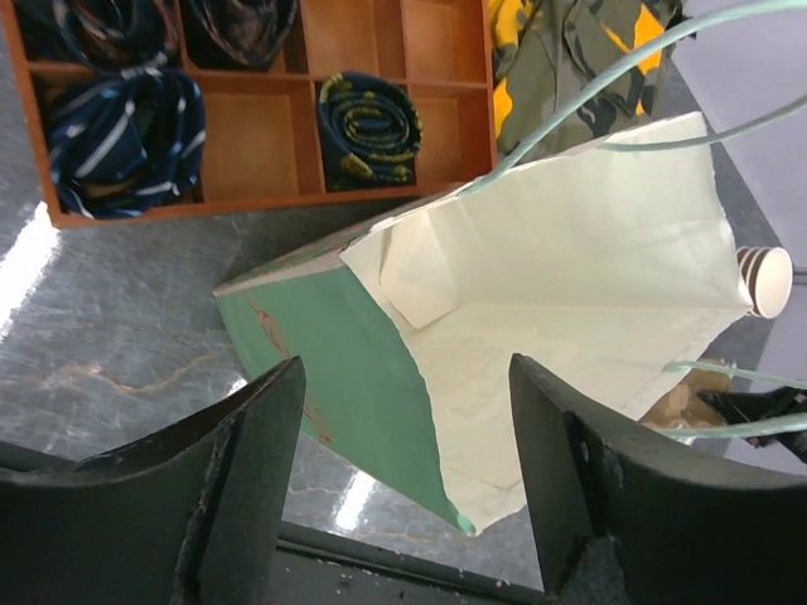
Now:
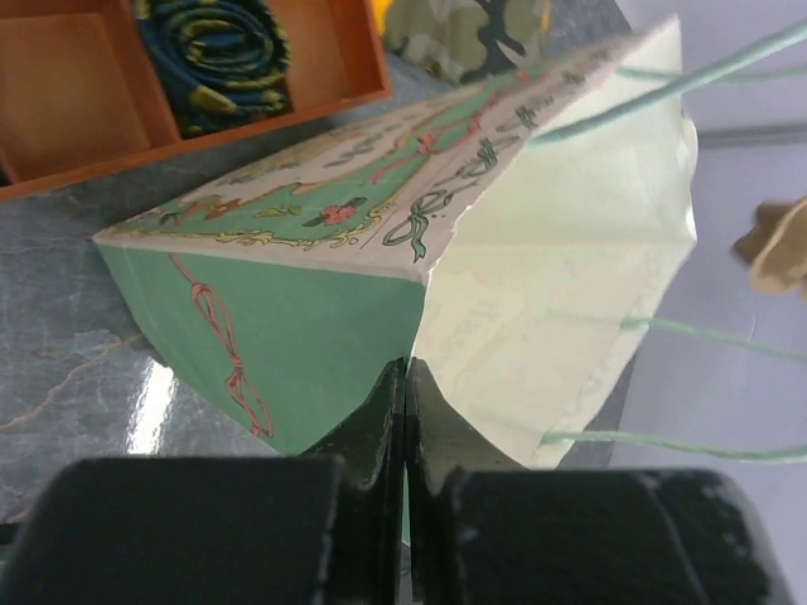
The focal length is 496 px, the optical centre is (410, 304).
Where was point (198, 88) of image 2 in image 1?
[349, 155]
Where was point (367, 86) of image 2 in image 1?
[477, 173]
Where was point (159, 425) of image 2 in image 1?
hidden
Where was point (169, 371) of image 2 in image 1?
hidden
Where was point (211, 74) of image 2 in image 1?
[359, 147]
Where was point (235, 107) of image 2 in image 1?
[371, 173]
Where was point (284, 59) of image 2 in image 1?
[416, 144]
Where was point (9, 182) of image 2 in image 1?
[203, 201]
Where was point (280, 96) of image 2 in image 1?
[407, 171]
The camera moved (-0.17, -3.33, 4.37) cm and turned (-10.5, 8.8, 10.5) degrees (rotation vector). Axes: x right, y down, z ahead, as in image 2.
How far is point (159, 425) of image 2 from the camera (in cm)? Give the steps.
Match in image 1: hidden, so can't triangulate
Estimated depth ~ 35.5 cm
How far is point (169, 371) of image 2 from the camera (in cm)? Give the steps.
Match in image 1: hidden, so can't triangulate
Estimated depth ~ 35.4 cm
